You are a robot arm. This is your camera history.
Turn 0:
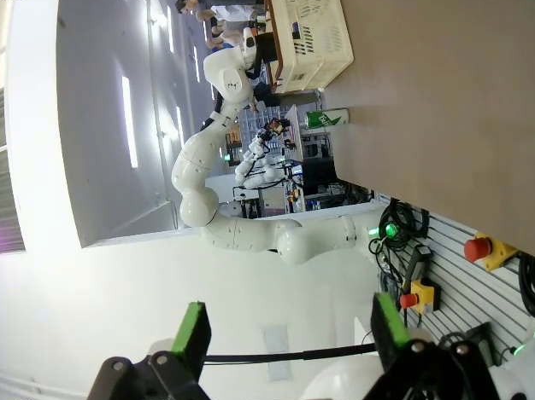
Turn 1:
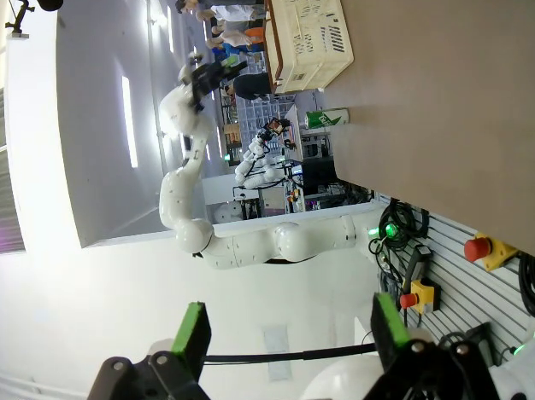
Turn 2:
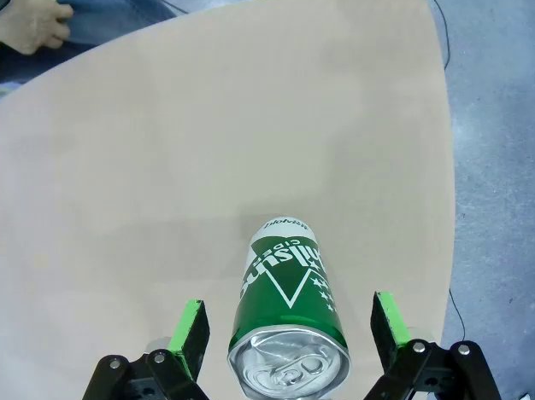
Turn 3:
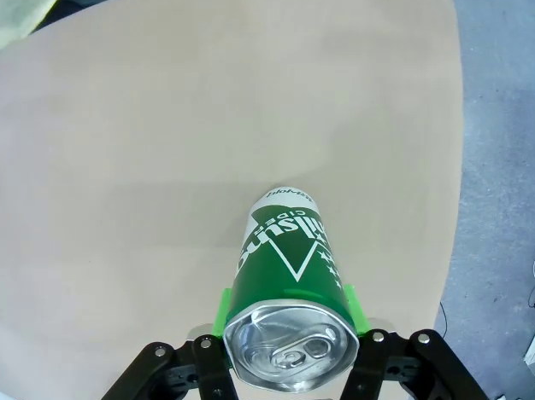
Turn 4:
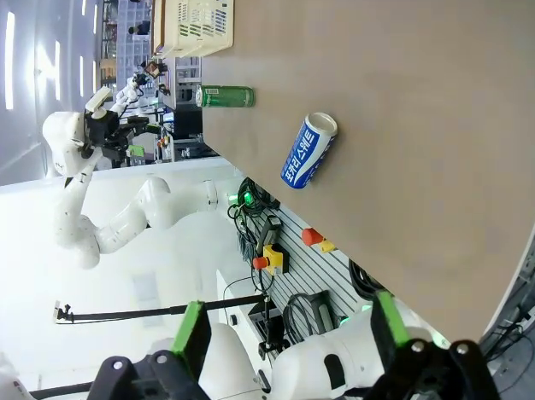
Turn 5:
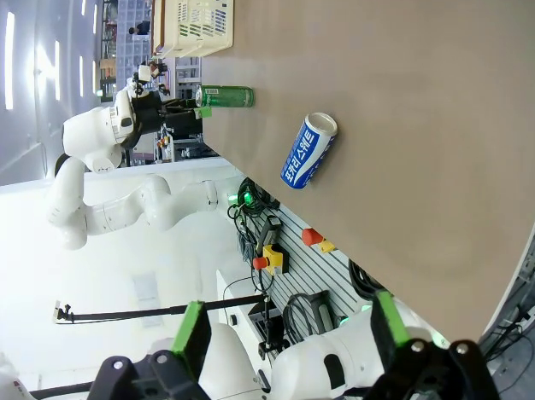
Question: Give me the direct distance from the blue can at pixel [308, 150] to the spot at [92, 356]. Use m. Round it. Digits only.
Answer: 2.9

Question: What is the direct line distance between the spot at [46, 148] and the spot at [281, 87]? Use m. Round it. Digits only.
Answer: 4.9

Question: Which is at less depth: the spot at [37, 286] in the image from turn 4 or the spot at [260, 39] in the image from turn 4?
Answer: spot at [260, 39] in the image from turn 4

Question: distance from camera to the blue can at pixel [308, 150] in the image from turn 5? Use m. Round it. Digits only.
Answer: 0.5

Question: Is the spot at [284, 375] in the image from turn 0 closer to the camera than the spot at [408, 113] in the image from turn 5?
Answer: no

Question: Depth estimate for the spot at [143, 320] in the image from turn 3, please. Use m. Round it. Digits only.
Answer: 0.3

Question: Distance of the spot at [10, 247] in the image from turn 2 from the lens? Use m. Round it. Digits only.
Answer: 0.3

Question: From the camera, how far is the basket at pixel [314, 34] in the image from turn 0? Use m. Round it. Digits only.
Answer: 0.7

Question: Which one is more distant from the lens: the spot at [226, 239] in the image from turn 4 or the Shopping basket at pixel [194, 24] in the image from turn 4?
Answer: spot at [226, 239] in the image from turn 4

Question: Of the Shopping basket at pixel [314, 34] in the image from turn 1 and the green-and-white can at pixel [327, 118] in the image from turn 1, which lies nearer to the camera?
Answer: Shopping basket

